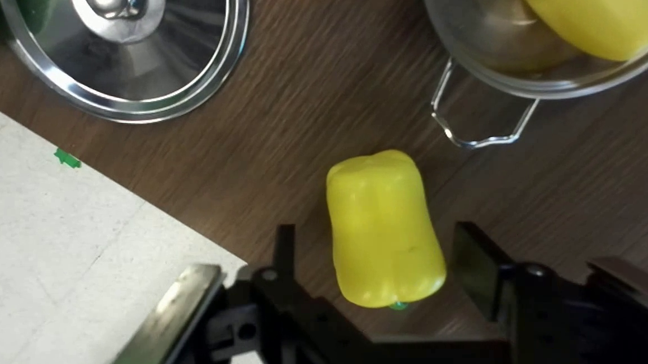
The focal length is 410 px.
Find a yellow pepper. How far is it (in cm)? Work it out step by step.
Position in the image: (385, 231)
Endpoints: (331, 243), (430, 221)
Size in pixels = sqrt((430 - 331)**2 + (243 - 221)**2) = 101 px
Physical size ~ 4.3 cm
Depth = focal length * physical size / size in pixels = 410 * 4.3 / 101 = 17.5 cm
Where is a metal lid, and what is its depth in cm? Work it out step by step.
Position in the image: (131, 106)
Endpoints: (23, 62), (237, 62)
Size in pixels = 237 - 23 = 214 px
Physical size ~ 8.8 cm
Depth = focal length * physical size / size in pixels = 410 * 8.8 / 214 = 16.9 cm
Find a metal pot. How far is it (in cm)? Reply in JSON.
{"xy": [505, 84], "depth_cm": 14.6}
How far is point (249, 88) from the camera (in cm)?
17.8
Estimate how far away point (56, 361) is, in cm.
114.6
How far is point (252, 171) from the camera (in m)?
0.194
